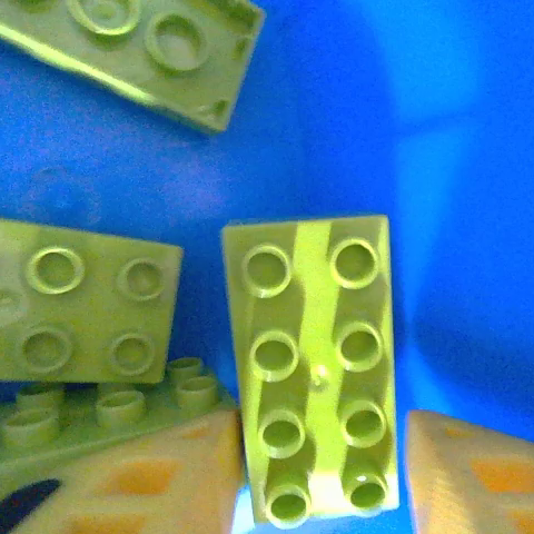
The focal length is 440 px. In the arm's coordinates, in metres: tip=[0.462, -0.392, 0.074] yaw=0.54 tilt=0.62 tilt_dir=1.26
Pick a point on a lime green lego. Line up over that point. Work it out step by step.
Lime green lego: pixel (314, 368)
Spot straight below the gripper: (322, 433)
Offset right in the image ~ -0.006 m
Offset up in the image ~ 0.017 m
Image right, in the arm's axes = (cos(yaw), sin(yaw)) = (cos(0.54), sin(0.54)) = (0.858, 0.514)
Image up, in the arm's axes = (-sin(yaw), cos(yaw)) = (-0.514, 0.858)
Move = offset right * image right + offset up * image up = -0.006 * (0.858, 0.514) + 0.017 * (-0.514, 0.858) = (-0.014, 0.012) m
New position = tip + move = (0.462, -0.392) + (-0.014, 0.012) = (0.448, -0.380) m
Length of the move = sqrt((-0.014)**2 + 0.012**2) = 0.018 m
Lined up before the move (within 0.02 m)? 0.018 < 0.02, so yes
